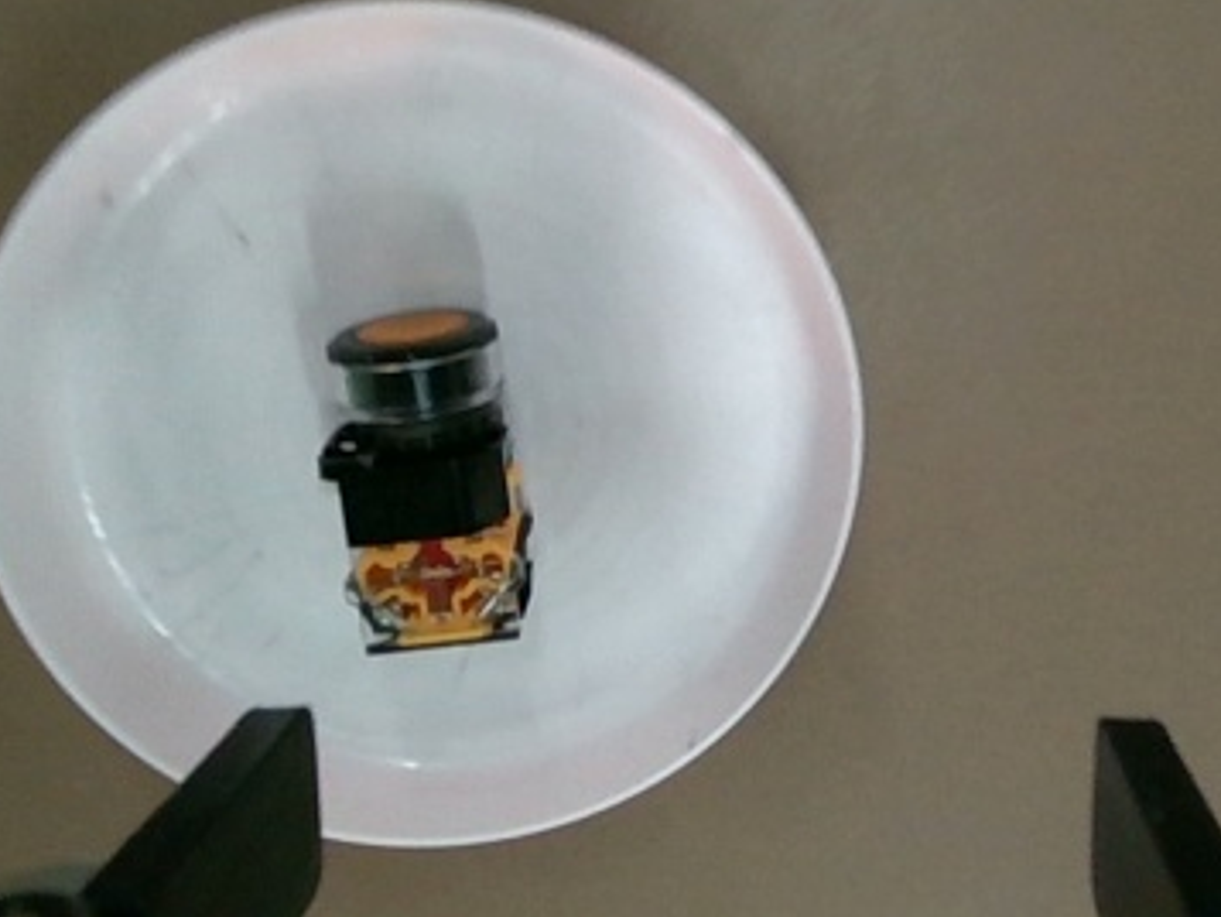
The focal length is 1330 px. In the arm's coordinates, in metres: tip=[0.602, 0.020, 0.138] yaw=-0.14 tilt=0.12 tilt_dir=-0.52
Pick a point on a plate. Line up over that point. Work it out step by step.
Plate: at (678, 367)
Going straight down, the gripper lands at: (680, 438)
Error right in the picture ≈ 0.000 m
Error up in the picture ≈ 0.016 m
Picture right, in the arm's axes = (cos(yaw), sin(yaw)) = (cos(-0.14), sin(-0.14)) = (0.990, -0.140)
Picture up, in the arm's axes = (-sin(yaw), cos(yaw)) = (0.140, 0.990)
Move = error right × picture right + error up × picture up = 0.000 × (0.990, -0.140) + 0.016 × (0.140, 0.990) = (0.002, 0.016) m
New position = tip + move = (0.602, 0.020) + (0.002, 0.016) = (0.604, 0.036) m
Distance to move = √(0.002² + 0.016²) = 0.016 m
Already lined up (within 0.02 m)? 0.016 < 0.02, so yes
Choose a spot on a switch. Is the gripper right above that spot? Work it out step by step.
Switch: at (422, 470)
Going straight down, the gripper lands at: (680, 438)
Error right in the picture ≈ -0.053 m
Error up in the picture ≈ 0.003 m
Picture right, in the arm's axes = (cos(yaw), sin(yaw)) = (cos(-0.14), sin(-0.14)) = (0.990, -0.140)
Picture up, in the arm's axes = (-sin(yaw), cos(yaw)) = (0.140, 0.990)
Move = error right × picture right + error up × picture up = -0.053 × (0.990, -0.140) + 0.003 × (0.140, 0.990) = (-0.052, 0.010) m
New position = tip + move = (0.602, 0.020) + (-0.052, 0.010) = (0.550, 0.030) m
Distance to move = √((-0.052)² + 0.010²) = 0.053 m
Lined up (within 0.02 m)? 0.053 ≥ 0.02, so no
